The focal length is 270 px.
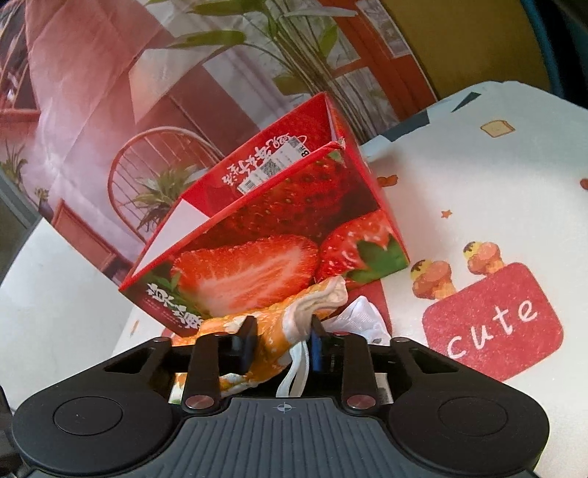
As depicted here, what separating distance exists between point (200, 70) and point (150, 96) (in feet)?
0.459

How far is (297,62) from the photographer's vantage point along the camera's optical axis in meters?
0.465

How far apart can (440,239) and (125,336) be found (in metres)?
0.670

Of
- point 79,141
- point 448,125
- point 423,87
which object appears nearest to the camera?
point 448,125

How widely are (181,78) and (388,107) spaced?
1.517ft

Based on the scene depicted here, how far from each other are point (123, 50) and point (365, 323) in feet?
2.388

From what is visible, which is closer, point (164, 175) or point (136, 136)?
point (136, 136)

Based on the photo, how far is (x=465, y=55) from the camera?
0.346 metres

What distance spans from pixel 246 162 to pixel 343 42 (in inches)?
13.39

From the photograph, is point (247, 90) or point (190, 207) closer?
point (190, 207)

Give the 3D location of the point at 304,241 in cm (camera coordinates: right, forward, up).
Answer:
(1.7, 21.6, 1.3)

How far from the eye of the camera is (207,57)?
46.2 centimetres

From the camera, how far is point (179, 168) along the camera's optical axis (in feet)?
2.147

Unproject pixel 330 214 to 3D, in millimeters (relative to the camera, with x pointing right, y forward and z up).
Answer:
(34, 196, 31)

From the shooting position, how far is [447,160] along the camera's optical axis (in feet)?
0.907

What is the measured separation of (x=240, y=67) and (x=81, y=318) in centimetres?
123.4

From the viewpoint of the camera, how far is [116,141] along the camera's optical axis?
59.5 cm

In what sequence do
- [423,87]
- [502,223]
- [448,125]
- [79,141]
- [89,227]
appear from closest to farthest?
[502,223], [448,125], [423,87], [79,141], [89,227]

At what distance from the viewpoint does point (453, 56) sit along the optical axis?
0.364 meters

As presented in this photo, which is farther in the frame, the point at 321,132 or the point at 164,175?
the point at 164,175

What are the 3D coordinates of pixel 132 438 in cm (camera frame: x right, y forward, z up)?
(-3.0, 4.0, -3.6)

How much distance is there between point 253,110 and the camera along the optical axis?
550 mm

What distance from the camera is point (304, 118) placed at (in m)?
0.352
